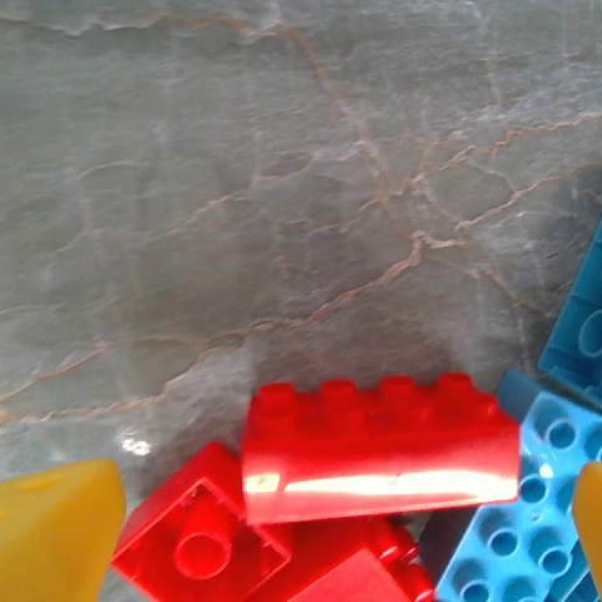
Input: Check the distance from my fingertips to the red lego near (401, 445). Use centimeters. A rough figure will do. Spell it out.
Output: two centimetres
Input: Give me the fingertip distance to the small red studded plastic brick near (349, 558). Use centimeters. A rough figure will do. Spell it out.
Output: three centimetres
